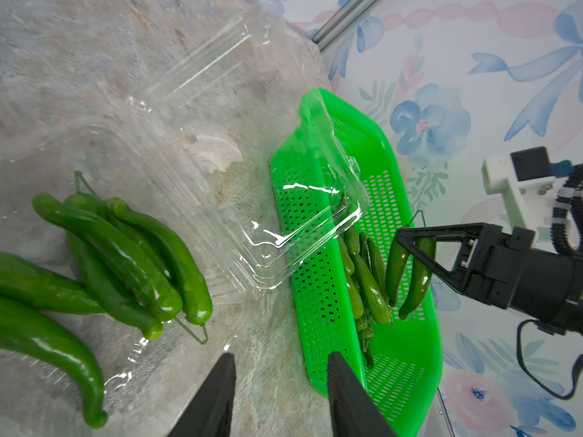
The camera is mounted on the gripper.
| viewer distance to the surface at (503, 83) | 0.441 m |
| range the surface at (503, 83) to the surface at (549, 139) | 0.114 m |
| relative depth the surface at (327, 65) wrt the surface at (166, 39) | 0.351 m |
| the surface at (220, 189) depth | 0.272 m |
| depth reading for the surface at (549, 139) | 0.418 m |
